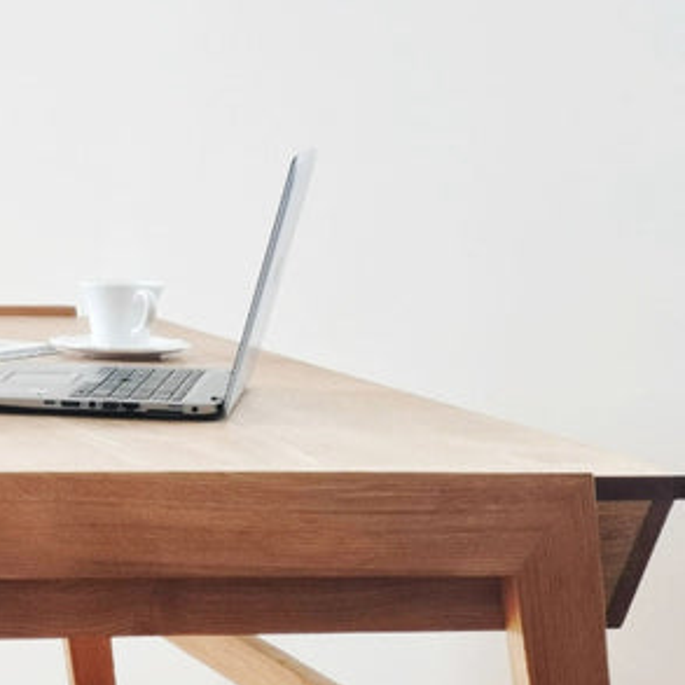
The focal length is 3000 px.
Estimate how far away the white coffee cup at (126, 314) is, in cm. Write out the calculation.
Edge pixels: (80, 309), (157, 309)
Real span ≈ 8.0 cm
Apparent span = 157 − 80 = 77 px
Distance from the camera = focal length × real span / apparent span = 3000 × 8.0 / 77 = 311.7 cm
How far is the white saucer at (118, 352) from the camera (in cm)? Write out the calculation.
Edge pixels: (49, 345), (188, 346)
Real span ≈ 14.4 cm
Apparent span = √((188 − 49)² + (346 − 345)²) = 139 px
Distance from the camera = focal length × real span / apparent span = 3000 × 14.4 / 139 = 310.8 cm
